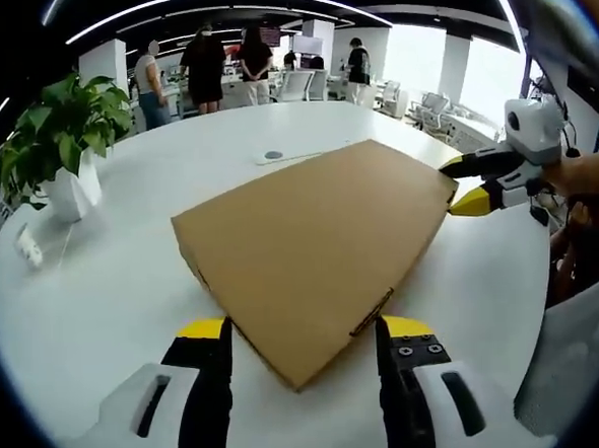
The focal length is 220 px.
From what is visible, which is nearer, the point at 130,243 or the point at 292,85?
the point at 130,243

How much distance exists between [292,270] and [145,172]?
481 millimetres

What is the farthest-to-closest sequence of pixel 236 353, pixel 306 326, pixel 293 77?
1. pixel 293 77
2. pixel 236 353
3. pixel 306 326

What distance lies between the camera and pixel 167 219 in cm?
29.0

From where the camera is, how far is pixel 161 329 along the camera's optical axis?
168 mm

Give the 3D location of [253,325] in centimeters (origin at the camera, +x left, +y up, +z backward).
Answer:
(2.4, -5.2, -9.9)

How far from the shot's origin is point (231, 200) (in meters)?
0.166

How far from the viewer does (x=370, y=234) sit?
146 millimetres

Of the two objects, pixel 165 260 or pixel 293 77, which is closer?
pixel 165 260

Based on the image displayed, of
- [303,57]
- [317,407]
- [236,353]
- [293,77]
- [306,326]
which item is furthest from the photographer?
[303,57]

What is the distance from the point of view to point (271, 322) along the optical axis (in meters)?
0.101

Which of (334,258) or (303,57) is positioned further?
(303,57)

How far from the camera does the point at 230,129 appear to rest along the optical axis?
1.964 ft

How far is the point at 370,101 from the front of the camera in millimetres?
3445

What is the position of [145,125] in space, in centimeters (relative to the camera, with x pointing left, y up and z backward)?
(207.2, 132.1, -209.9)

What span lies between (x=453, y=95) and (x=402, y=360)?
542.6 centimetres

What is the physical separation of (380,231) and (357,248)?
0.026 meters

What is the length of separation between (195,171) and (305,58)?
12.721ft

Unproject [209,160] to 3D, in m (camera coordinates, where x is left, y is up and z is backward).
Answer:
(0.200, 0.140, -0.433)

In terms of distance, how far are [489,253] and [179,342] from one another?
1.365 ft

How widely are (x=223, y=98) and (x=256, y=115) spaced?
2.383m

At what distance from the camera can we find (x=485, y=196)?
0.511 feet

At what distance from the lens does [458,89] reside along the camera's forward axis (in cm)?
301.4
